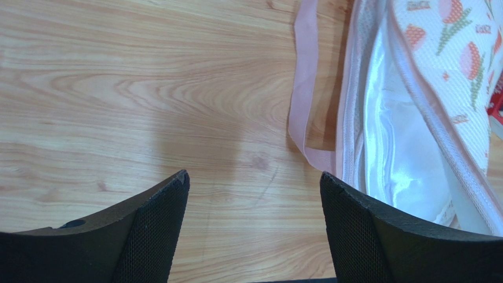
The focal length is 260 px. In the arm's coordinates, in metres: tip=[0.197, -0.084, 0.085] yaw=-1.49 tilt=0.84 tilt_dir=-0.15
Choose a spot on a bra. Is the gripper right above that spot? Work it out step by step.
Bra: pixel (390, 147)
Where the gripper would land: (231, 159)
Gap right in the image ≈ 0.150 m
Gap up in the image ≈ 0.011 m
Image right, in the arm's axes = (cos(yaw), sin(yaw)) = (cos(-1.49), sin(-1.49)) = (0.081, -0.997)
Image up, in the arm's axes = (-sin(yaw), cos(yaw)) = (0.997, 0.081)
Move = gap right · image right + gap up · image up = 0.150 · (0.081, -0.997) + 0.011 · (0.997, 0.081) = (0.023, -0.149) m
Goal = tip + move = (0.197, -0.084) + (0.023, -0.149) = (0.220, -0.233) m
Length of the move = √(0.023² + (-0.149)²) = 0.151 m
Lined up (within 0.02 m)? 0.151 ≥ 0.02, so no
